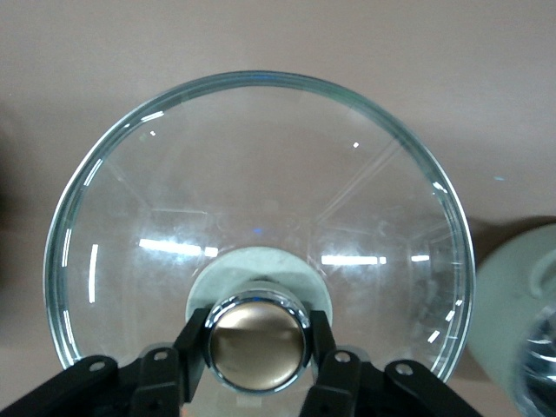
1. Does the camera see pixel [504, 260] from a shorter distance than pixel [271, 400]? (Y/N)
N
2. The round knob is how far from the camera? Report lengths in centimeters. Roughly is fine. (Use "null" if it's out of view.)
The camera is 13 centimeters from the round knob.
